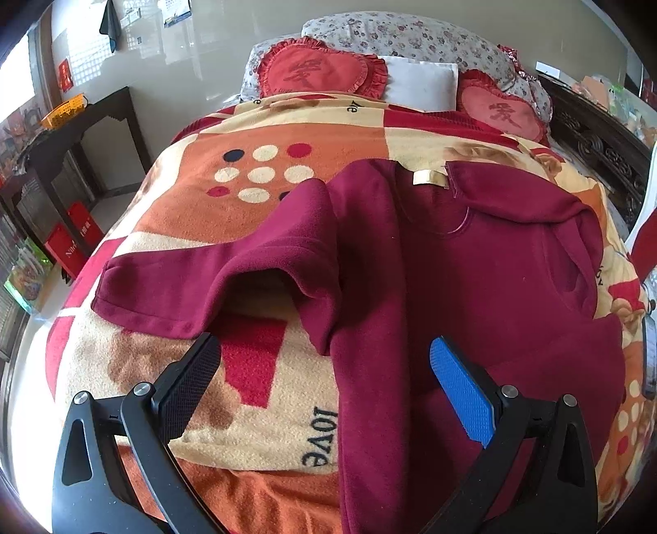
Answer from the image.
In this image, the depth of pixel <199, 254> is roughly 10 in.
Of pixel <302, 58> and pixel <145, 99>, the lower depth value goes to pixel <302, 58>.
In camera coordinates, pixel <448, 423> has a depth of 5 in.
